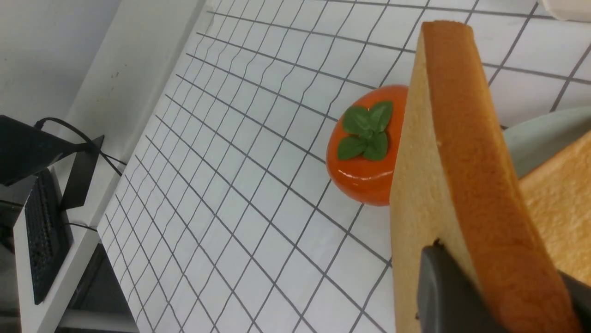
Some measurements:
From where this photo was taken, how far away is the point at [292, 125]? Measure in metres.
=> Roughly 0.462 m.
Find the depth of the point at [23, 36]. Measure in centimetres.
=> Roughly 129.6 cm.
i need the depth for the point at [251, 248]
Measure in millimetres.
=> Roughly 449 mm.
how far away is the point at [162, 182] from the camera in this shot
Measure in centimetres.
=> Roughly 67.1 cm.
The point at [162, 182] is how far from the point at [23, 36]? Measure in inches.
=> Roughly 39.2 in.
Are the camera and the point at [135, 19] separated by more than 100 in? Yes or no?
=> No.
